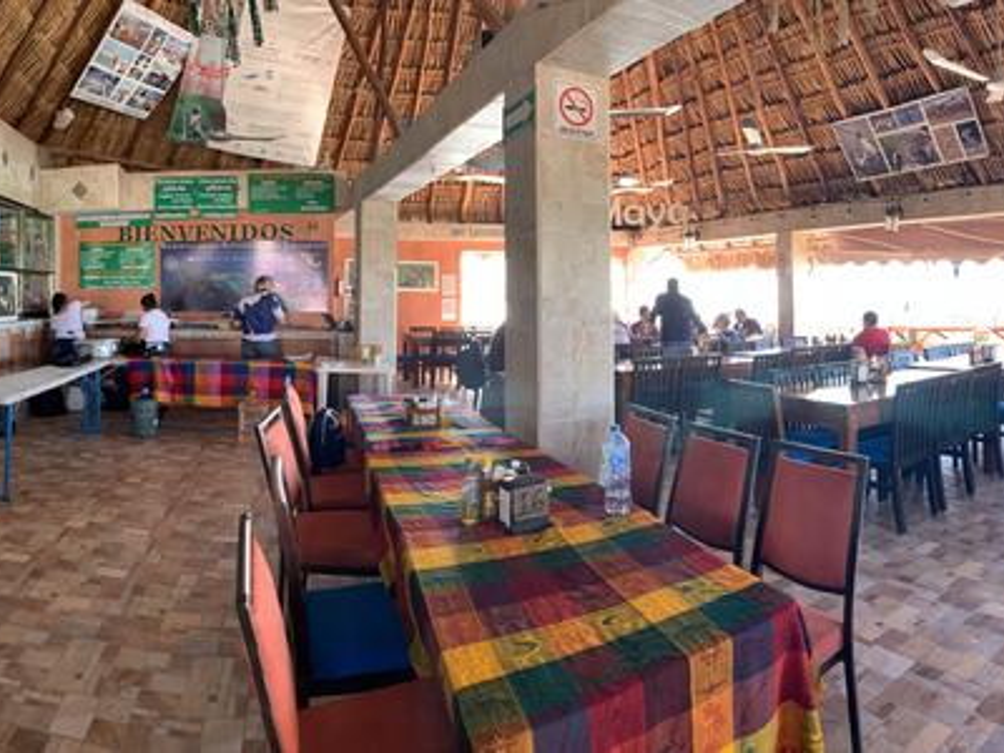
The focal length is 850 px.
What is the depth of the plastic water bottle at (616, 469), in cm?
247.7
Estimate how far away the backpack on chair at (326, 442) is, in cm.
430.5
